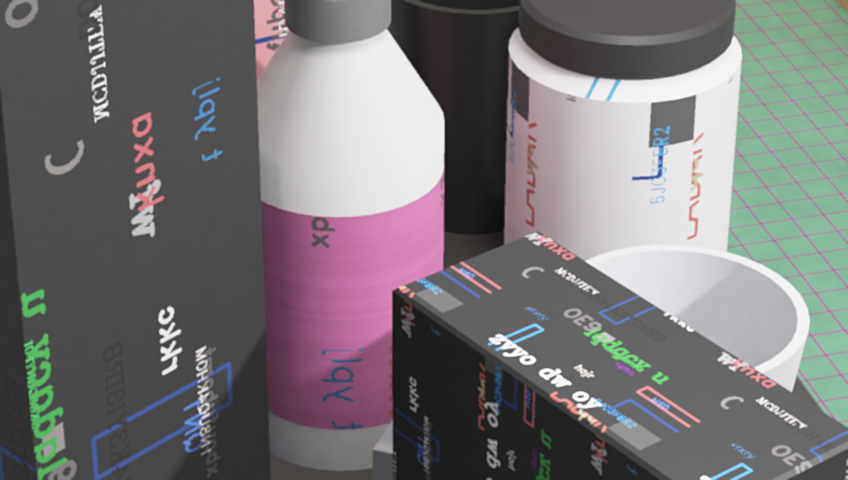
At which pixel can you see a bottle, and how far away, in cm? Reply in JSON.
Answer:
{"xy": [341, 223], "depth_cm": 70.1}

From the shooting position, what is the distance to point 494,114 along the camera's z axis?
0.834 meters

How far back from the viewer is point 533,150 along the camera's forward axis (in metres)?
0.787

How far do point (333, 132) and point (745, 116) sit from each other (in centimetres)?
194.2

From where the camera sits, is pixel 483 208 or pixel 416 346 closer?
pixel 416 346

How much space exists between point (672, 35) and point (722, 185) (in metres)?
0.063

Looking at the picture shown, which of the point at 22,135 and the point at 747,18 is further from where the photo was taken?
the point at 747,18

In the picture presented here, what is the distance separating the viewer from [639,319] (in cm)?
47.1

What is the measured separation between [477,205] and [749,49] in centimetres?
191.6

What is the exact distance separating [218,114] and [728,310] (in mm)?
280

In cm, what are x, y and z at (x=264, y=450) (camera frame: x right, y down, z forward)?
(-3.2, 4.3, 50.7)

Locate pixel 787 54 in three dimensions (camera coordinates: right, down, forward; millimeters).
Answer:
(397, -203, 2721)

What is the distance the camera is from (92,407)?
0.463 meters

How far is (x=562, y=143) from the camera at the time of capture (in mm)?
776

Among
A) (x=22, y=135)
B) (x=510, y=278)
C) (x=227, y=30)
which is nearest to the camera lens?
(x=22, y=135)

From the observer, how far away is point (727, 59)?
0.780 metres

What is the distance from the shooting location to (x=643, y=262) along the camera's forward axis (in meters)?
0.706

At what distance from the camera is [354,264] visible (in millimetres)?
708
